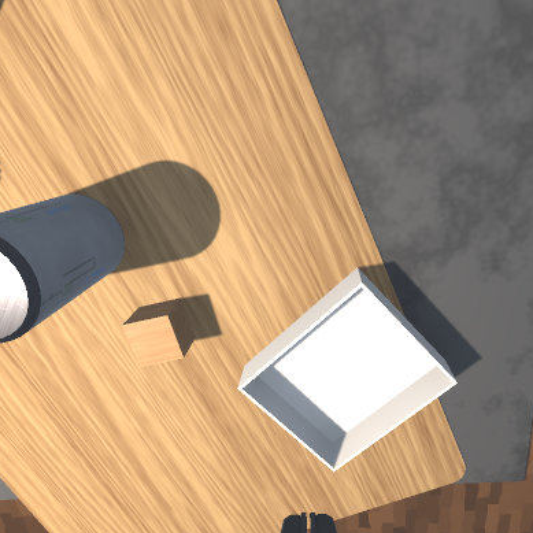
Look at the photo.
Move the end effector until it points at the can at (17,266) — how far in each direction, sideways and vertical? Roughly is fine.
left 6 inches and up 1 inch

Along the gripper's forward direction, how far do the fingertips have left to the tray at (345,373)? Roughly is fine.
about 10 inches

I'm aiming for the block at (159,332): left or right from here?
left

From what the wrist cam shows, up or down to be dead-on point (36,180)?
up

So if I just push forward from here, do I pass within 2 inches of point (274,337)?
no

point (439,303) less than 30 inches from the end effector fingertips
yes

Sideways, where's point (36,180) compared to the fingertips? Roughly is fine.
left 8 inches

